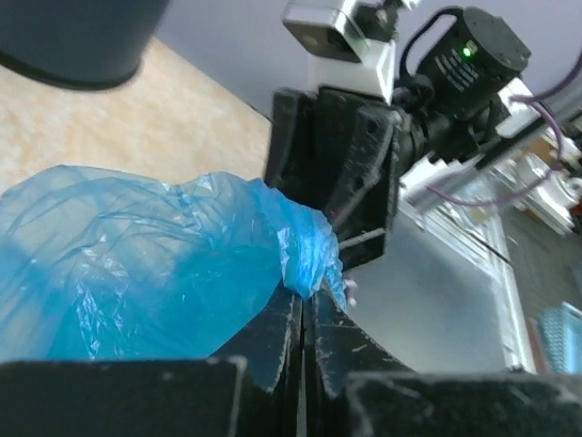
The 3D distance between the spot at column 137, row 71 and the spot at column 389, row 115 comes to 475 mm.
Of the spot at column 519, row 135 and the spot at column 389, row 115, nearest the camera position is the spot at column 389, row 115.
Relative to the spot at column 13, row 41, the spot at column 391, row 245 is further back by 292 mm.
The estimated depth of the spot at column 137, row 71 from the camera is 625 mm.
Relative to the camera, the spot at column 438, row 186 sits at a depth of 873 mm.
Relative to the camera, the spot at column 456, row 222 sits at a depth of 987 mm.
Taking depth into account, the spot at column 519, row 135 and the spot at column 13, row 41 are 599 mm apart.
